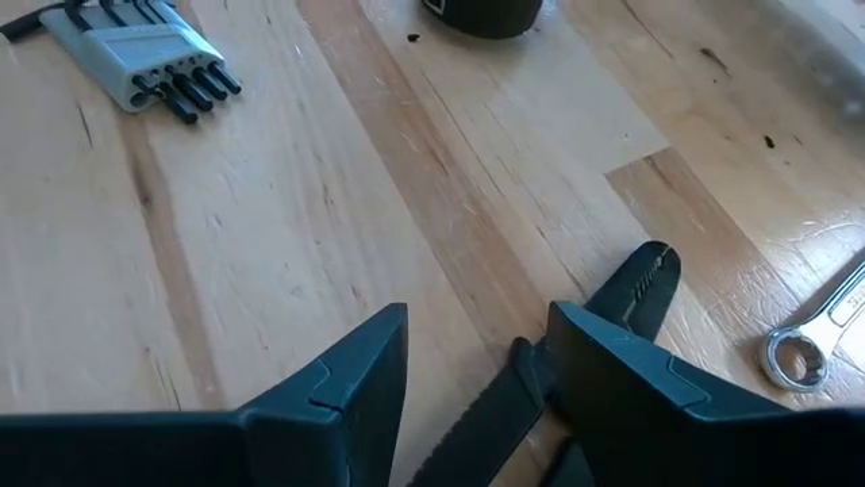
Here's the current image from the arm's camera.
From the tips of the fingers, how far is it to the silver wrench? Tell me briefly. 144 millimeters away.
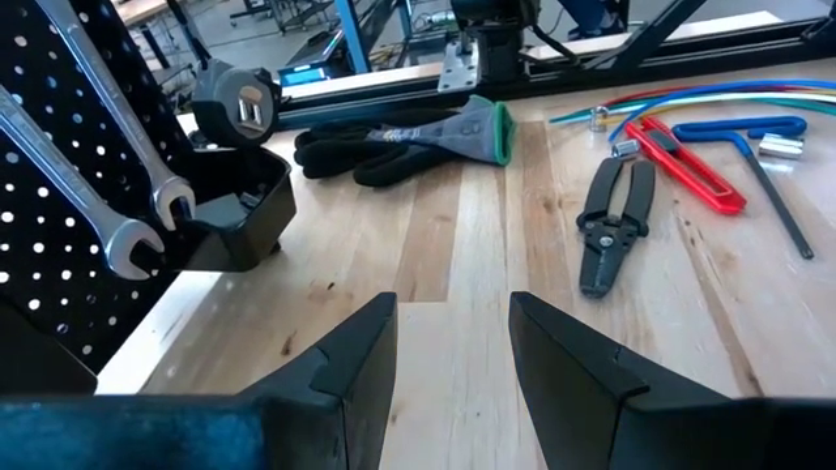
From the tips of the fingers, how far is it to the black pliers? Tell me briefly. 245 millimeters away.
